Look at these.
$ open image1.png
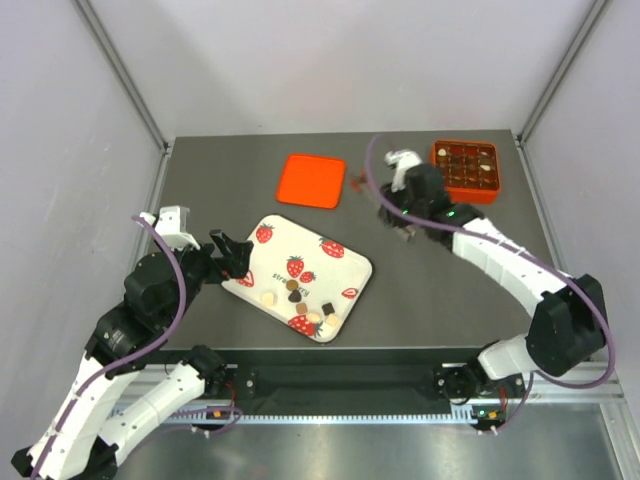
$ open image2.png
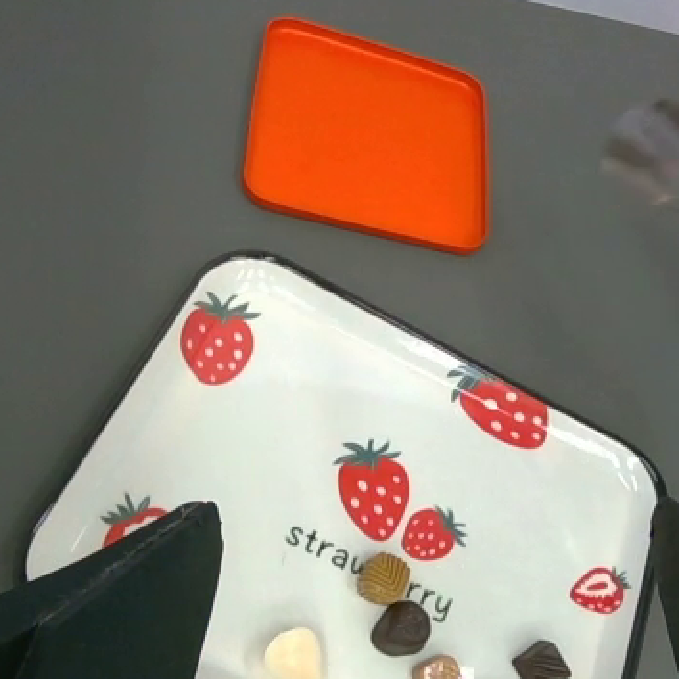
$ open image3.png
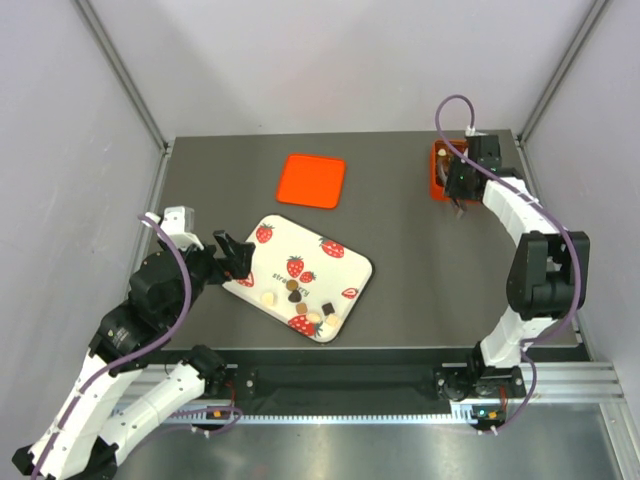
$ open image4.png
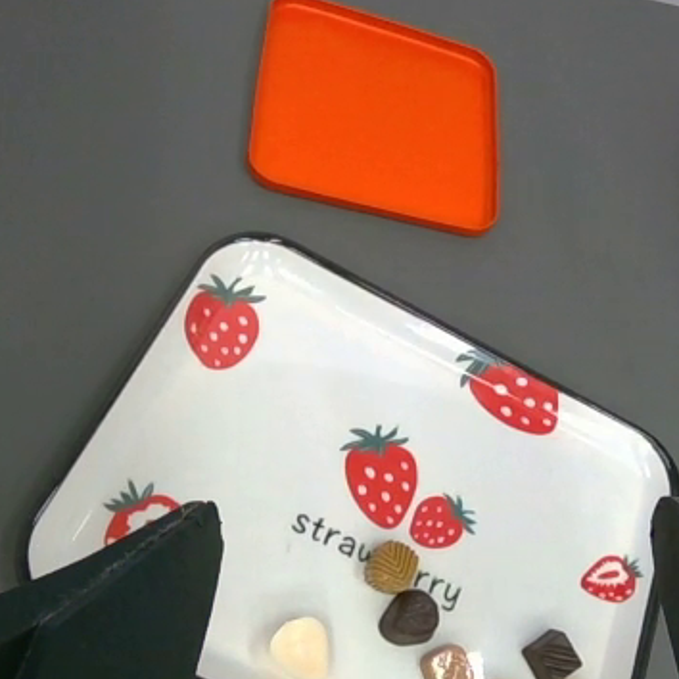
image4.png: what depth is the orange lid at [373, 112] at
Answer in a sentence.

That's 56.6 cm.

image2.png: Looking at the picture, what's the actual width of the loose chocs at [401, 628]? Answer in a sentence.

That'd be about 3.0 cm.

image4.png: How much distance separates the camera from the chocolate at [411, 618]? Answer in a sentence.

It's 42.1 cm away.

